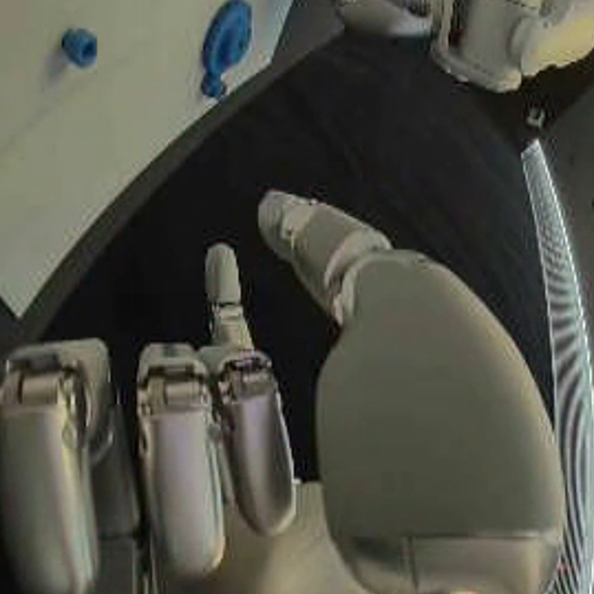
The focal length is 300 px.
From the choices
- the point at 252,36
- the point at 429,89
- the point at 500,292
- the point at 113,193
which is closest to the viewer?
the point at 113,193

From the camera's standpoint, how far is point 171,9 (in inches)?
5.87

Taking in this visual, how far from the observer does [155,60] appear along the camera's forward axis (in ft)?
0.554

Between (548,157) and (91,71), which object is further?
(548,157)

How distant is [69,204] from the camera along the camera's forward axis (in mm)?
164

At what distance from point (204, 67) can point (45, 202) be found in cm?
16.9

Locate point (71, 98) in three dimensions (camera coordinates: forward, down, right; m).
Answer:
(0.116, -0.084, -0.117)

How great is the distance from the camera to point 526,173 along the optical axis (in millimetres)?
1971

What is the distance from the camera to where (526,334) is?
118.0cm

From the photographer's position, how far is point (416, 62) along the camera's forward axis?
1.717 metres

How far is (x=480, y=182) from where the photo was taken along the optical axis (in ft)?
4.811

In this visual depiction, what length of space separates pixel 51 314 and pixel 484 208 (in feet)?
5.667

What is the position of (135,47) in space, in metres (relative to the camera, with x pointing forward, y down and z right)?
(0.142, -0.122, -0.097)

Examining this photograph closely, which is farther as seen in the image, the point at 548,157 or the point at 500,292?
the point at 548,157

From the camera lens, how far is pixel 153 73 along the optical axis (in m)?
0.175

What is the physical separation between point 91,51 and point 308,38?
1.601 feet

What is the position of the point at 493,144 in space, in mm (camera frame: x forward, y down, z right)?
(1821, -928, 1452)

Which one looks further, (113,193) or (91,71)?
(113,193)

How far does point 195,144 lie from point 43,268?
0.230 metres

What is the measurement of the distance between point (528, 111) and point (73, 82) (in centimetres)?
318.6

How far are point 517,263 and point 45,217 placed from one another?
6.025 ft

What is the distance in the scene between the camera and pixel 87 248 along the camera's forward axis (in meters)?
0.228

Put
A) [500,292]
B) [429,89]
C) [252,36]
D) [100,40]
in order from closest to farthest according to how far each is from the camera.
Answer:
[100,40]
[252,36]
[500,292]
[429,89]
